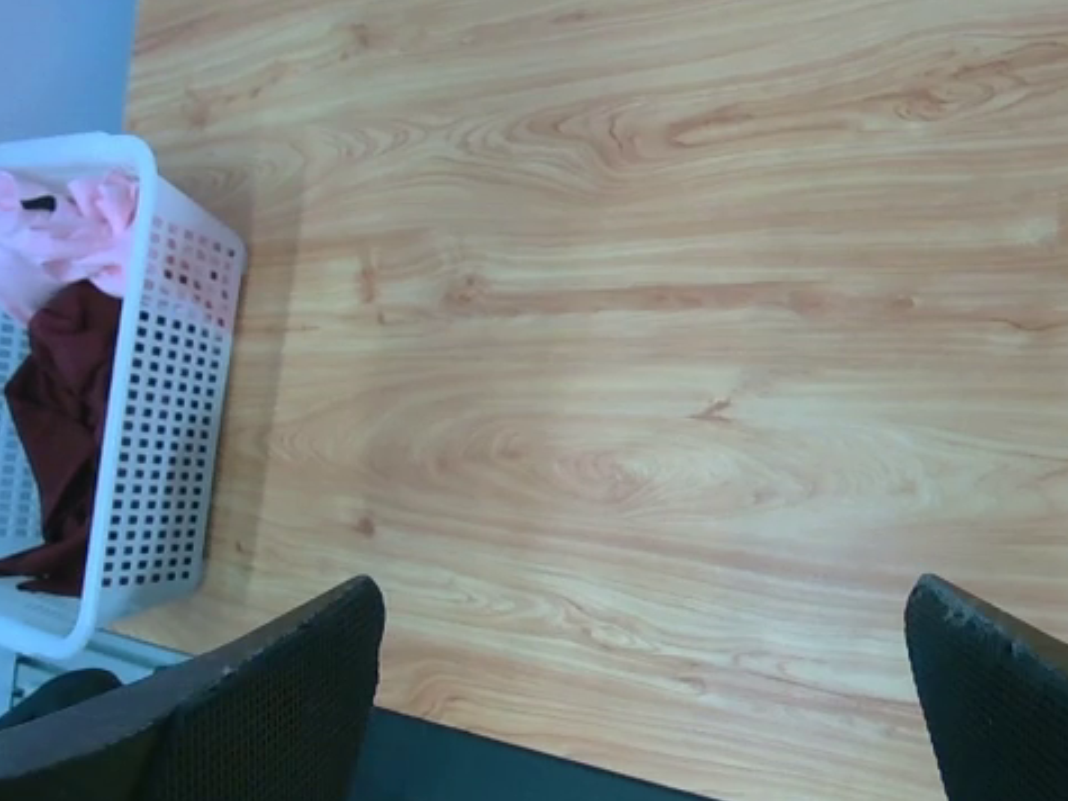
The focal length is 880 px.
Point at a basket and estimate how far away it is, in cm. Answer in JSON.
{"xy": [167, 401], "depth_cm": 59.7}
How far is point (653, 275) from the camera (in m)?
0.492
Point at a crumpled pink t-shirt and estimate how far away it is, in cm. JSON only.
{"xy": [55, 221], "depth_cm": 62.2}
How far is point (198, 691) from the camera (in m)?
0.095
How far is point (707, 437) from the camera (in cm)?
47.0
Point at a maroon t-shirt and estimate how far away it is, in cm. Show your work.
Location: (66, 424)
Edge pixels: (29, 591), (72, 286)
Size in pixels = √((72 - 29)² + (591 - 286)²) = 308 px
Physical size ≈ 23.6 cm
Distance from the camera = focal length · physical size / size in pixels = 880 · 23.6 / 308 = 67.4 cm
